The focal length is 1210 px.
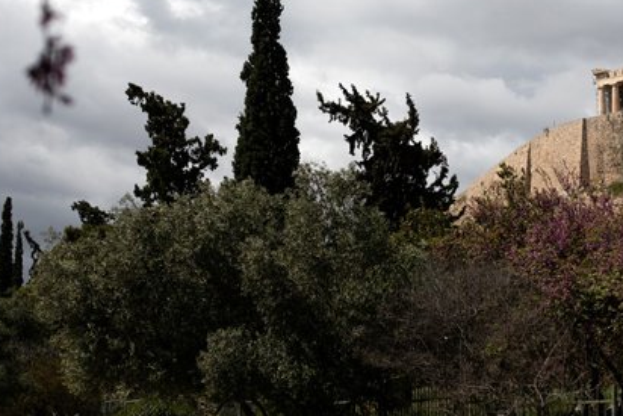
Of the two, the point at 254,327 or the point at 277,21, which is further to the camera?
the point at 277,21

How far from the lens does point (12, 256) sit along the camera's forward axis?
5951 cm

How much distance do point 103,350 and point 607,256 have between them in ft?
29.5

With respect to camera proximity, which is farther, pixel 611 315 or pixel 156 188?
pixel 156 188

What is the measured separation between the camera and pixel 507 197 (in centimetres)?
2877

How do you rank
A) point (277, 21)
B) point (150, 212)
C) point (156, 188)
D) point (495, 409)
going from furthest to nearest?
point (156, 188), point (277, 21), point (150, 212), point (495, 409)

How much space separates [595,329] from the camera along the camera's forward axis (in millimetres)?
20090

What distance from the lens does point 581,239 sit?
78.9 feet

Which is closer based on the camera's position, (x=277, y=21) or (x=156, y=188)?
(x=277, y=21)

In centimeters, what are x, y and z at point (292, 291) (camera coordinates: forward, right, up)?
(2034, -31, -140)

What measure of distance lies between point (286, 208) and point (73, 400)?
857 inches

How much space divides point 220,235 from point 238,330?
2.12m

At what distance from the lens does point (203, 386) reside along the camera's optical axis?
821 inches

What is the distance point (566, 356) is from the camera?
63.3 feet

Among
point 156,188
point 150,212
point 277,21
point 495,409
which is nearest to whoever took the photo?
point 495,409

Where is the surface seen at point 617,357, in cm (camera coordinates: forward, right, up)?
(2124, 546, -267)

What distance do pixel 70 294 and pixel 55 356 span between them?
67.0ft

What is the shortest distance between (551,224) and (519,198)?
432 centimetres

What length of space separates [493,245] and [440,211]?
31.9 ft

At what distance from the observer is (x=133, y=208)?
878 inches

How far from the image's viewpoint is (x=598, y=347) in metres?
20.5

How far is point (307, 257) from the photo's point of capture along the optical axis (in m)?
20.3

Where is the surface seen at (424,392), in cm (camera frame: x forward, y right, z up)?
(2095, 197, -322)
